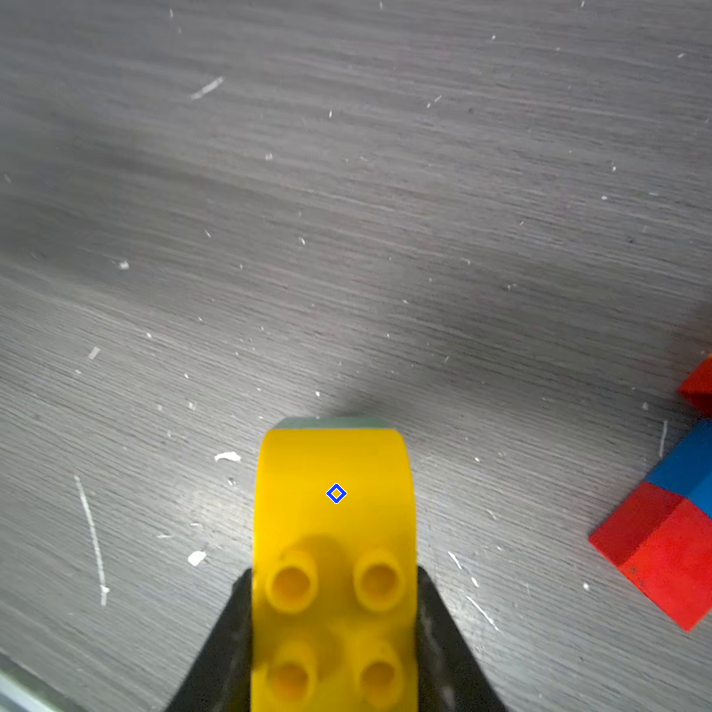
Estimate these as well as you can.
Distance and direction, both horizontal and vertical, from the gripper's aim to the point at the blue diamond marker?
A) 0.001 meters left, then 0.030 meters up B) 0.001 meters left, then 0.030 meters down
A) 0.001 meters left, then 0.030 meters up

